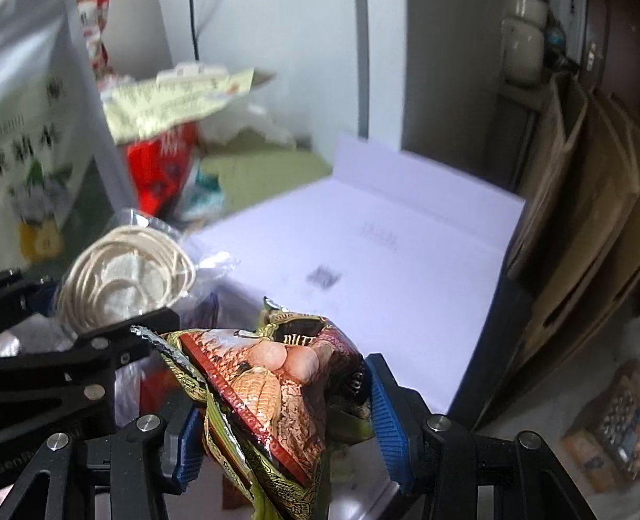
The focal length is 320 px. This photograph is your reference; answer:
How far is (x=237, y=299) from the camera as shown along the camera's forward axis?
0.695 feet

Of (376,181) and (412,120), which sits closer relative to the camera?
(412,120)

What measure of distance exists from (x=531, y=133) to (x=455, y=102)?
1.894 ft

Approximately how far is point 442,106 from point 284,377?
1.305 feet

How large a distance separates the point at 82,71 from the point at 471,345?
30.2cm

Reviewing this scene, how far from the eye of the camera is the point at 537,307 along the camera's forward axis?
359 mm

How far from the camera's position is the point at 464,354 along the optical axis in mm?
181

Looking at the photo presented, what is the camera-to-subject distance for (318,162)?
16.14 inches

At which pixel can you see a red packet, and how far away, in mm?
(159,172), 262 mm

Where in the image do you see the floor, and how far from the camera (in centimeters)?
(528, 418), 80.3 centimeters

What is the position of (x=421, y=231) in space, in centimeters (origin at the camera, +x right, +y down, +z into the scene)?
(9.8, -2.8, 30.2)

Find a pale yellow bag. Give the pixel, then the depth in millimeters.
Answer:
(175,99), 323 millimeters

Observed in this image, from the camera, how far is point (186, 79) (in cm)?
34.9

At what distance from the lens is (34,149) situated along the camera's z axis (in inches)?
5.36

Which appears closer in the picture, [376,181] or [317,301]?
[317,301]

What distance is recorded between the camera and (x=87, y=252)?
14.0 cm

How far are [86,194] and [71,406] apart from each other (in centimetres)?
16.9

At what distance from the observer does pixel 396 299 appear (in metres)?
0.215

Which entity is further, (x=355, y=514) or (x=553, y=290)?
(x=553, y=290)

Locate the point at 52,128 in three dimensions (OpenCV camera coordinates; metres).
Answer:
(-0.164, -0.086, 0.138)
